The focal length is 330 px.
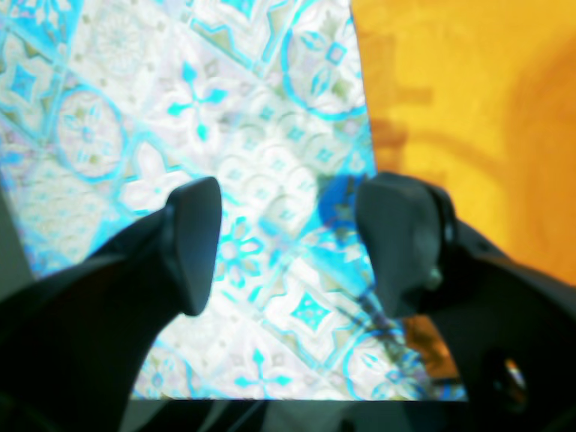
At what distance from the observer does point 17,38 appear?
1.084ft

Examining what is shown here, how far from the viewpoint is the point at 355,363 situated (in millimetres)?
279

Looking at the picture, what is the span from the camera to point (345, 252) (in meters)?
0.262

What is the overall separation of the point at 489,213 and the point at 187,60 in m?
0.261

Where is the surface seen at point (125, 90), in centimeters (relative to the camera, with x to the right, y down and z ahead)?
(-14.4, -11.1, 29.9)

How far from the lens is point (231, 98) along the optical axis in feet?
0.872

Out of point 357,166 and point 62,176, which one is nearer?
point 357,166

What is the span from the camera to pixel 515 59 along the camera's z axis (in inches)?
7.74

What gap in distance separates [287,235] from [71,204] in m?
0.235

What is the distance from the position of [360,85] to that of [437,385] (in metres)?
0.244

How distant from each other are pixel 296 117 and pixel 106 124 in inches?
7.28

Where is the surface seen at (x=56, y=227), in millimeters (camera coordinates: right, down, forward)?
(-246, 13, 361)

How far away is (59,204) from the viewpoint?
0.352 metres

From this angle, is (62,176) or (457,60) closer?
(457,60)

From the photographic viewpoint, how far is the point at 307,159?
256 millimetres

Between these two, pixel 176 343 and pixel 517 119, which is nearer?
pixel 517 119

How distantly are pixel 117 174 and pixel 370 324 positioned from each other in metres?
0.270

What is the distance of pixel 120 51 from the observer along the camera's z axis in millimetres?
292

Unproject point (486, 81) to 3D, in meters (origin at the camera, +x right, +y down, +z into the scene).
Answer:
(0.130, -0.087, 0.205)

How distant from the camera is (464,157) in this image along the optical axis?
0.218m

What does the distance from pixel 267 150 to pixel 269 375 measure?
8.30 inches
